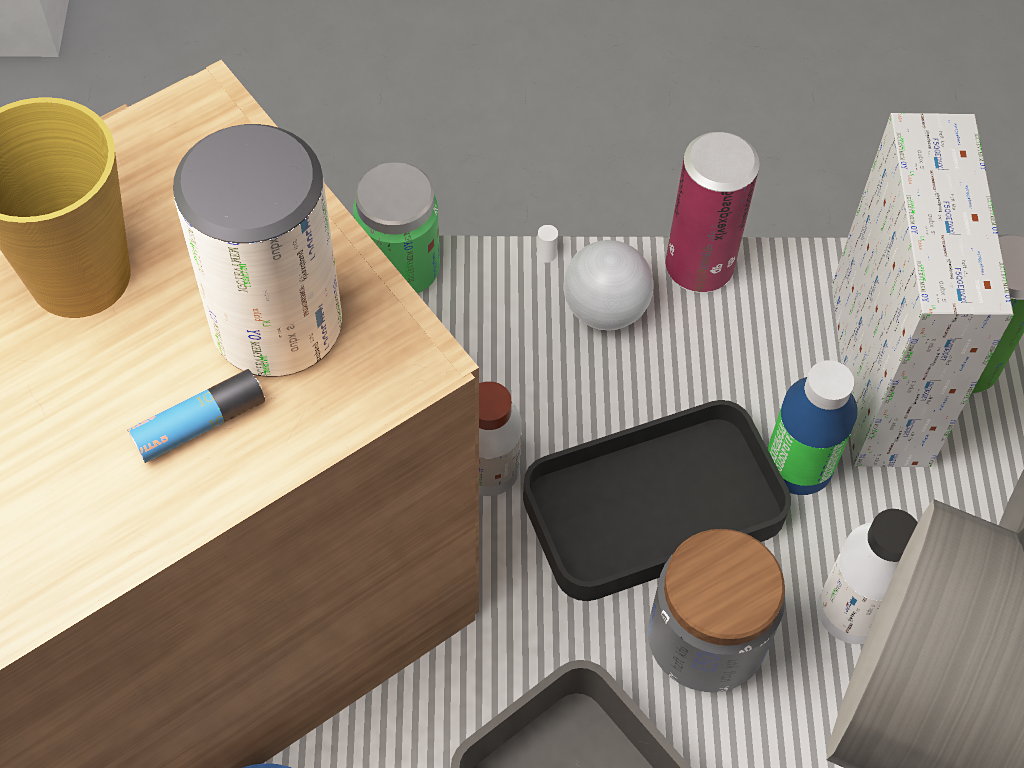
Measured from the camera, is the box @ 919,289 farther than the surface at 913,467?
a) Yes
b) No
b
How far is the bottle @ 863,575 from where the picture was taken?
a) 0.98 m
b) 0.46 m
c) 0.67 m
a
In the actual world, the battery @ 196,415 is how far from the bottle @ 863,575?
a) 0.45 m
b) 0.28 m
c) 0.73 m
d) 1.17 m
a
Estimate, in the real 3D scene, the distance from the box @ 919,289 to the surface at 412,222.
a) 0.36 m
b) 0.16 m
c) 0.08 m
a
Let me know the depth of the battery @ 196,415.
a) 0.75 m
b) 1.37 m
a
Please tell me the depth of the surface at 837,184 as seen from the camera.
a) 2.96 m
b) 1.46 m
c) 2.08 m
c
